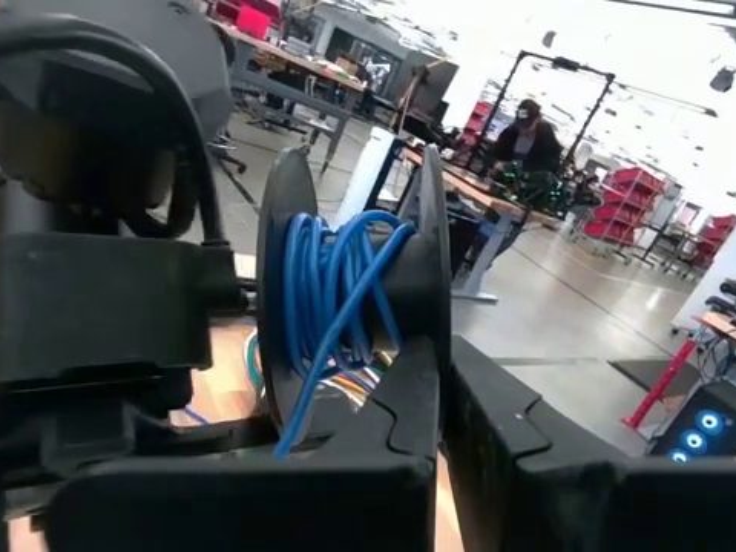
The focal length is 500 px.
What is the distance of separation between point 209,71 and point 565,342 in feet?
12.067

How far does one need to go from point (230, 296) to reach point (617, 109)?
590.2 cm

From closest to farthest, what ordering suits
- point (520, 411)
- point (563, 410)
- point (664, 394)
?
point (520, 411)
point (563, 410)
point (664, 394)

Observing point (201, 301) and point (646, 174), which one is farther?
point (646, 174)

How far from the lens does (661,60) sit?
480.7 cm

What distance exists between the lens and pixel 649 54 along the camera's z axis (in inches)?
189.76

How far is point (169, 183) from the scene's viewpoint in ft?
0.566

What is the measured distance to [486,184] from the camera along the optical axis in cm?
344.4

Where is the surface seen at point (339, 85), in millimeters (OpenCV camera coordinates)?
(-265, -1800, 4651)

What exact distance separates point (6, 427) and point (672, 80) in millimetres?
6016

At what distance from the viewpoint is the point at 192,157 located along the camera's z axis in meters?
0.165

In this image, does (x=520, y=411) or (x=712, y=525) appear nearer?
(x=712, y=525)

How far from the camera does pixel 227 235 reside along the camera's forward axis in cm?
286.1

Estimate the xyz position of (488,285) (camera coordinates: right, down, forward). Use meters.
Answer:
(0.982, 0.080, 4.002)

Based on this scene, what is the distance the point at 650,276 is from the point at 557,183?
9.438 feet

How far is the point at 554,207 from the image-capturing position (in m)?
3.487

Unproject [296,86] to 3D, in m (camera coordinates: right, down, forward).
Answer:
(-0.669, -1.785, 4.662)

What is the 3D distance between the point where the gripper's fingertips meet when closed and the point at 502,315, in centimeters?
355.6

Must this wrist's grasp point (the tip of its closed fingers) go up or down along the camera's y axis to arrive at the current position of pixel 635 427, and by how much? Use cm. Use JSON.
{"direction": "down", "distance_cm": 82.9}

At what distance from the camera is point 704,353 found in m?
2.859

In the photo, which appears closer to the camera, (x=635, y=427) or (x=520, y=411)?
(x=520, y=411)

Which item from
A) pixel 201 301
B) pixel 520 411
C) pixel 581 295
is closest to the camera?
pixel 520 411

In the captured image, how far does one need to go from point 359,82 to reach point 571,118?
202.9cm

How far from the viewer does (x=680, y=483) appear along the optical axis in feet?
0.109

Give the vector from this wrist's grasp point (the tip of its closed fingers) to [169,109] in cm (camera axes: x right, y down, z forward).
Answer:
(-7.5, -6.8, 4.2)

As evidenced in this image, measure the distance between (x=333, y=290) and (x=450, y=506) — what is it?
0.435m

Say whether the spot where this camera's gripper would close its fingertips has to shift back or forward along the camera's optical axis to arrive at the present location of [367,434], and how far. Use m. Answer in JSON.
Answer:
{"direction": "back", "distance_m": 0.047}
